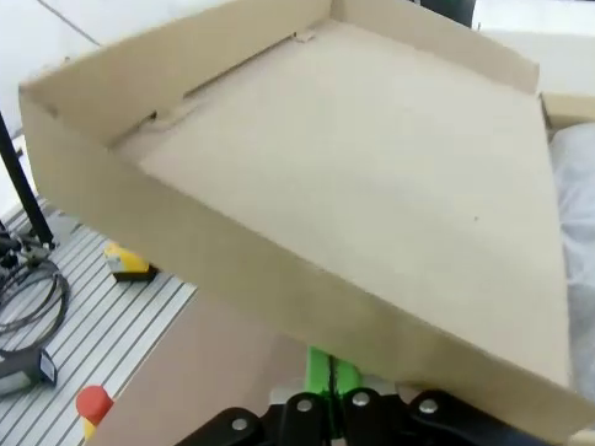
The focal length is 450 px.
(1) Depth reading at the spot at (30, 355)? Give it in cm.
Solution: 52.0cm.
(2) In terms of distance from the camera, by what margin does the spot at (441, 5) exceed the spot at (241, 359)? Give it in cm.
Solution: 222.1cm.
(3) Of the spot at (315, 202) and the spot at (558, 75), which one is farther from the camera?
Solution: The spot at (558, 75).
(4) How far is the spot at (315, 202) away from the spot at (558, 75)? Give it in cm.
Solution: 47.4cm.
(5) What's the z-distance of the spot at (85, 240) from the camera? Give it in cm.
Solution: 81.8cm.
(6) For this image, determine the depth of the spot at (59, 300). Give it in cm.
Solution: 67.1cm.
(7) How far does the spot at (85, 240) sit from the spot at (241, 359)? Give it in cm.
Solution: 60.6cm.
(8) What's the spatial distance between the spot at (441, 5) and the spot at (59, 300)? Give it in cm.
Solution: 279.0cm.
